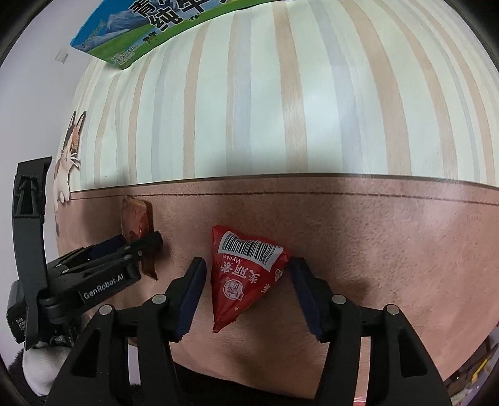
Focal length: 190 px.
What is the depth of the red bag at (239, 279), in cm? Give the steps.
Physical size ~ 3.8 cm
Endpoints: (211, 279), (277, 280)
Size in pixels = sqrt((277 - 211)**2 + (280 - 279)**2) = 66 px
Depth = focal length * physical size / size in pixels = 190 * 3.8 / 66 = 10.9 cm
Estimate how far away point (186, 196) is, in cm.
13.9
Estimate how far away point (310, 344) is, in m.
0.12
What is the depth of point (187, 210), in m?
0.14
